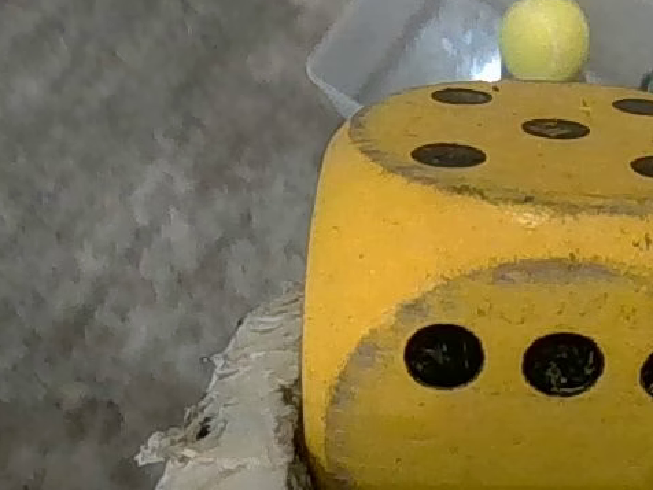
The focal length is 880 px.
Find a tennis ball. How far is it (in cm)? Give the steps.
Position in the image: (541, 37)
Opposite edges: (500, 35), (587, 35)
Size in pixels = 587 - 500 = 87 px
True size ~ 6.3 cm
Distance from the camera = focal length * true size / size in pixels = 880 * 6.3 / 87 = 63.7 cm
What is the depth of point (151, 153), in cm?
68.3
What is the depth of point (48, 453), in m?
0.655
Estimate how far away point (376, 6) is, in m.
0.686
